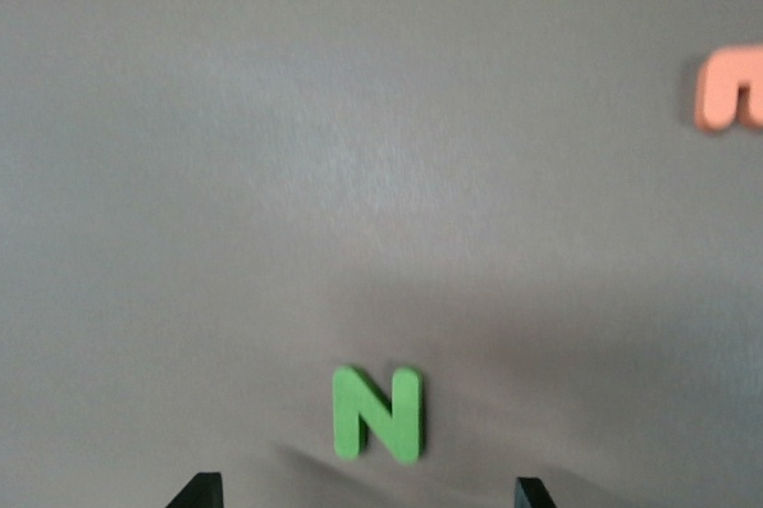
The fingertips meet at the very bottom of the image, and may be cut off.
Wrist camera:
> what's the side-to-side gap from the fingers to the small green foam letter
Measure in centimeters.
left: 0.3
> Vertically, in the gripper's view, how far is the small green foam letter from the jaws' center line in centimeters?
up: 3.1
